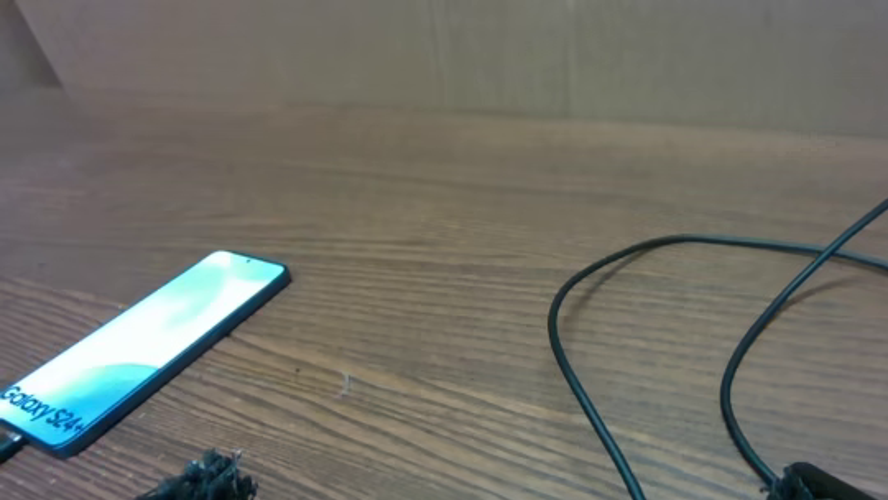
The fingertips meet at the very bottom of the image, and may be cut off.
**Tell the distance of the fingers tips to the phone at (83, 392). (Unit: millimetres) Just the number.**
300

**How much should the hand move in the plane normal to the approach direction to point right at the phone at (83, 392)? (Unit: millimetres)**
left: 235 / down: 94

